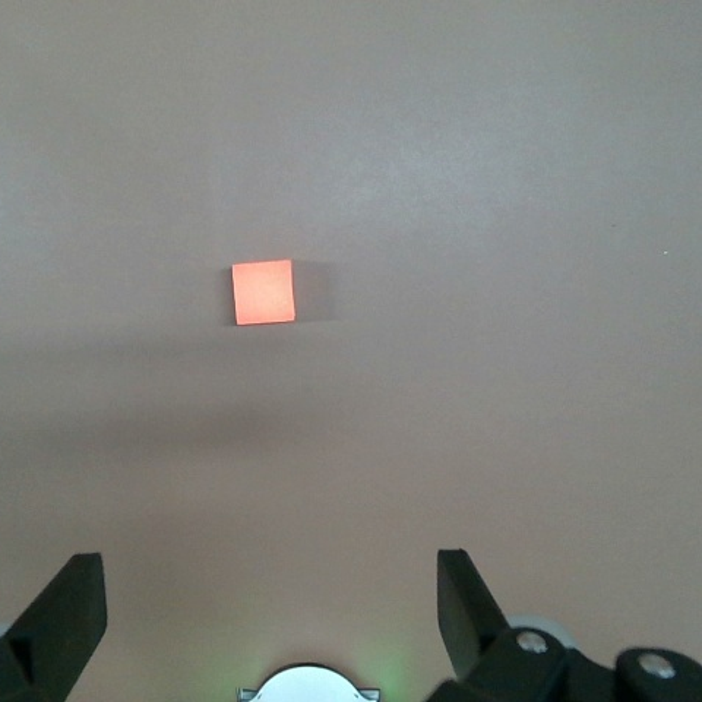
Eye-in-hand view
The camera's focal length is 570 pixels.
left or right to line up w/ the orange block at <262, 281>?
Left
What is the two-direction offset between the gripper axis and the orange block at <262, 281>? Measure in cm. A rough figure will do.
Left by 3 centimeters / up by 8 centimeters
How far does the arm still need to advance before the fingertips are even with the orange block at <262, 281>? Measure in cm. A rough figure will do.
43 centimeters
